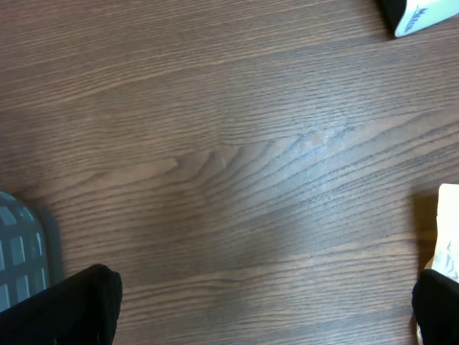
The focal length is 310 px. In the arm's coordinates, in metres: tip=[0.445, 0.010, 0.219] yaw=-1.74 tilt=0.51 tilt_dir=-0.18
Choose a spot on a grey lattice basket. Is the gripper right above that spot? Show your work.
Grey lattice basket: pixel (9, 252)
Going straight down, the gripper lands at: (261, 218)
Gap right in the image ≈ -0.190 m
Gap up in the image ≈ -0.019 m
Image right, in the arm's axes = (cos(yaw), sin(yaw)) = (cos(-1.74), sin(-1.74)) = (-0.168, -0.986)
Image up, in the arm's axes = (-sin(yaw), cos(yaw)) = (0.986, -0.168)
Move = gap right × image right + gap up × image up = -0.190 × (-0.168, -0.986) + (-0.019) × (0.986, -0.168) = (0.013, 0.191) m
Target = tip + move = (0.445, 0.010) + (0.013, 0.191) = (0.458, 0.201) m
Length of the move = √(0.013² + 0.191²) = 0.191 m
Lined up (within 0.02 m)? 0.191 ≥ 0.02, so no
